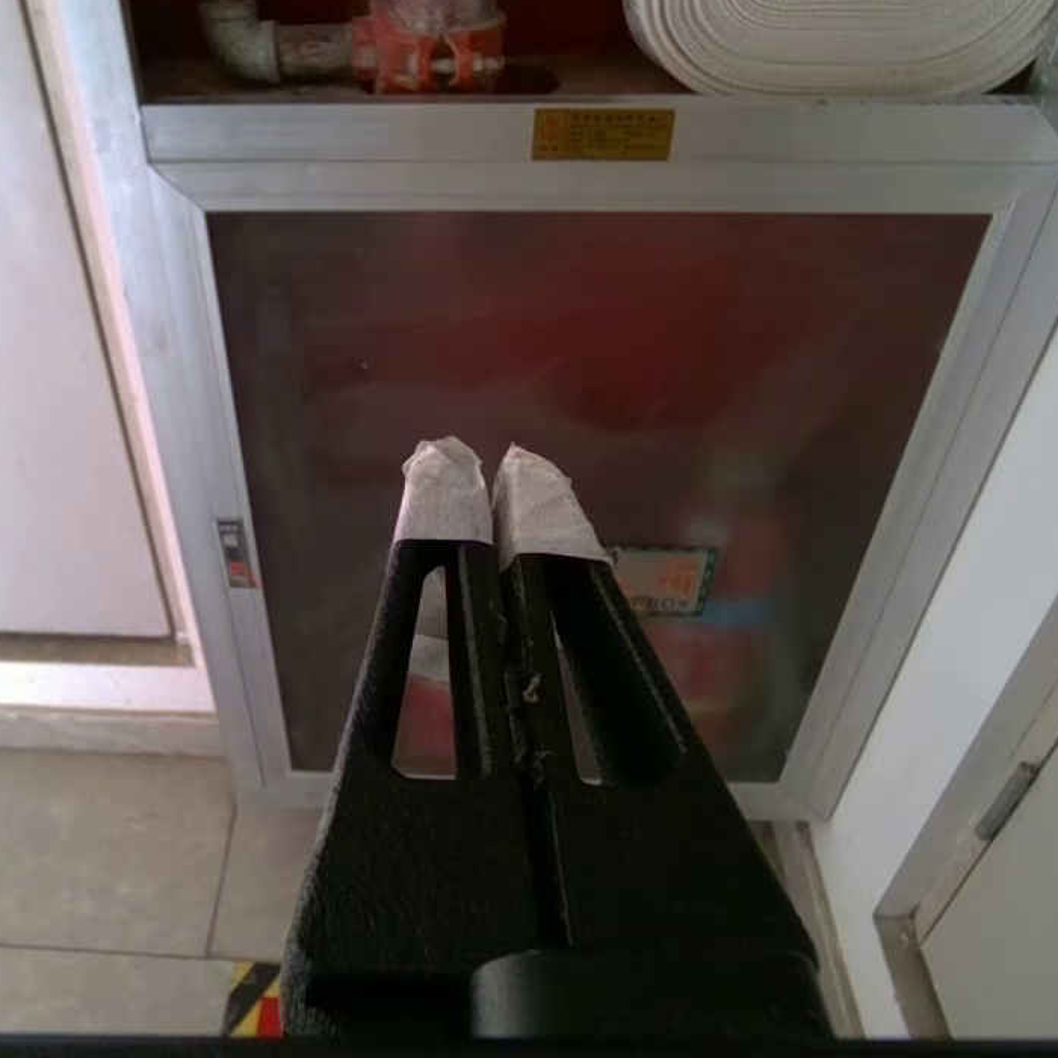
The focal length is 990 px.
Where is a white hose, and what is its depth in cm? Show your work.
Pixel: (753, 32)
Endpoints: (634, 33), (1046, 33)
Size in the image = 1046 − 634 = 412 px
Actual size ≈ 25.7 cm
Depth = focal length × actual size ÷ size in the image = 990 × 25.7 ÷ 412 = 61.8 cm
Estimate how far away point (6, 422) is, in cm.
111.2
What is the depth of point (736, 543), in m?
0.882
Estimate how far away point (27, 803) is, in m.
1.367
